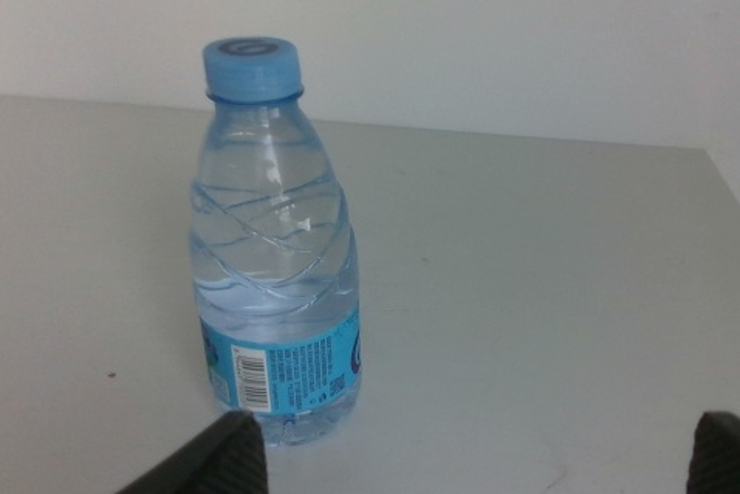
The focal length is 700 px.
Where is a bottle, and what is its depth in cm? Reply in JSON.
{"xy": [274, 256], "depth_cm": 25.3}
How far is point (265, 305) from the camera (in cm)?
26.1
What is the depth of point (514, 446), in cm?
30.4
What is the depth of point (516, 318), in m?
0.387
